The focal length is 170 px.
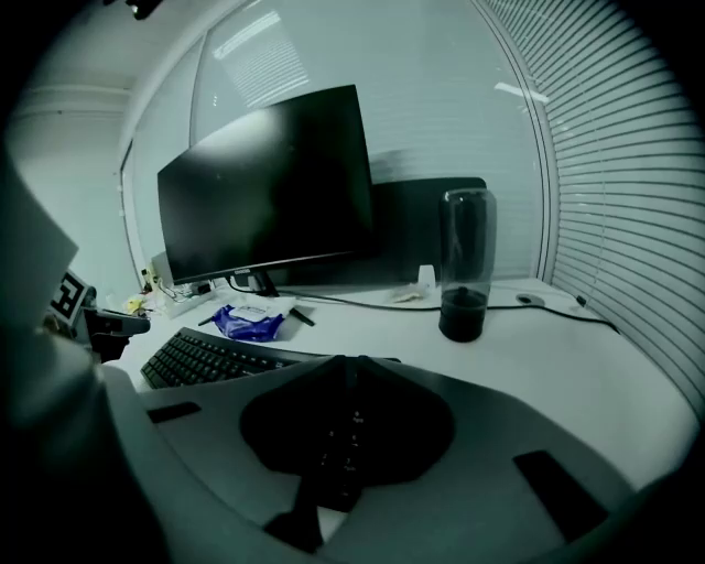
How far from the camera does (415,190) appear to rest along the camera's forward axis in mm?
328

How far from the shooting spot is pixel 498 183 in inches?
11.99

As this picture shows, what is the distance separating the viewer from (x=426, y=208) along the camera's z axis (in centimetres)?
33.6

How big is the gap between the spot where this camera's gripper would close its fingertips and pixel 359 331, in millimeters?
176

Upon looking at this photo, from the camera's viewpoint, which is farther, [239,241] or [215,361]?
[239,241]

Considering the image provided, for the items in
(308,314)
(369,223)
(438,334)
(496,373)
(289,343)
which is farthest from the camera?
(308,314)

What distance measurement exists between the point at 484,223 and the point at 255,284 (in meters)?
0.615

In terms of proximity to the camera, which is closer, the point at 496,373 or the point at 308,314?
the point at 496,373

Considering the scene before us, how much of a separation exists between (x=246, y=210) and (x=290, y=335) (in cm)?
27.0

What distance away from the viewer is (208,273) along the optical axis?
0.347 meters

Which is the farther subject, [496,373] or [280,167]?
[280,167]

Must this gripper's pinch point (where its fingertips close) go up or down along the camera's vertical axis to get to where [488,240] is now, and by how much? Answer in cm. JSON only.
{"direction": "up", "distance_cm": 9.7}

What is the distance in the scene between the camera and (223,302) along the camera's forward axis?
18.29 inches

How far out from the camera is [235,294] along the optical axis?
51.7cm

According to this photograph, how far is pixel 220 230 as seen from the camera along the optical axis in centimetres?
31.6

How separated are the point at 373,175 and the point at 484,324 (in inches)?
16.36

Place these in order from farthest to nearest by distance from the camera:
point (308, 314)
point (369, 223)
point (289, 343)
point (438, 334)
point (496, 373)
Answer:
point (308, 314)
point (369, 223)
point (289, 343)
point (438, 334)
point (496, 373)

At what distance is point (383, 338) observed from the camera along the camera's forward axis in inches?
9.83

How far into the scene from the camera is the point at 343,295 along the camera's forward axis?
403 mm

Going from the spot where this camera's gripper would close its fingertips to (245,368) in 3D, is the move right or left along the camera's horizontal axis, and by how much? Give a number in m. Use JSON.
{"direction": "left", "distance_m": 0.120}

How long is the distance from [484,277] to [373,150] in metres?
0.399

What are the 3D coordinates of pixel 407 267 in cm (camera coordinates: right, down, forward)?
(13.0, -2.5, 39.6)

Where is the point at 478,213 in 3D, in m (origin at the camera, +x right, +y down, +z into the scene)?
(0.143, -0.074, 0.158)

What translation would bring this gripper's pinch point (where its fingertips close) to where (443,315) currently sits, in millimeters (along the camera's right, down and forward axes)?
(141, 4, 122)

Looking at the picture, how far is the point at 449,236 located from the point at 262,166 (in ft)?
1.174

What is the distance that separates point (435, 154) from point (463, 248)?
0.317 metres

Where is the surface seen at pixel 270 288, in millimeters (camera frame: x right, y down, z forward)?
(-236, 30, 443)
